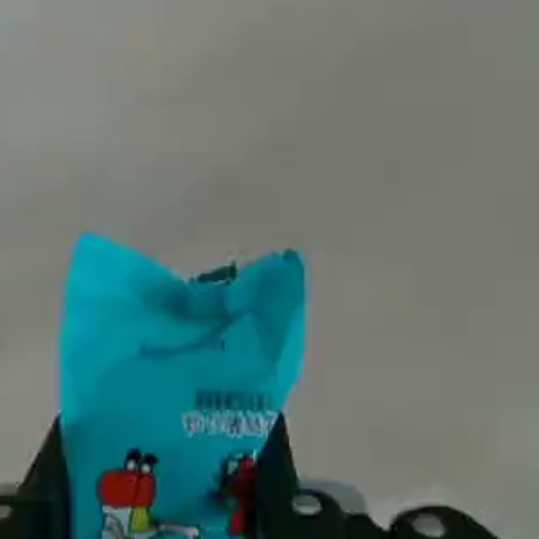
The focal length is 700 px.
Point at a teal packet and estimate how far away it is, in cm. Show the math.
Pixel: (180, 369)
Endpoints: (62, 428), (262, 444)
Span in pixels = √((262 - 62)² + (444 - 428)²) = 201 px
Physical span ≈ 3.8 cm
Depth = focal length · physical span / span in pixels = 700 · 3.8 / 201 = 13.2 cm
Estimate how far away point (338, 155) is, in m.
0.455
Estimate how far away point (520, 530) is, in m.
0.552
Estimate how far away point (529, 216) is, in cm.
44.0
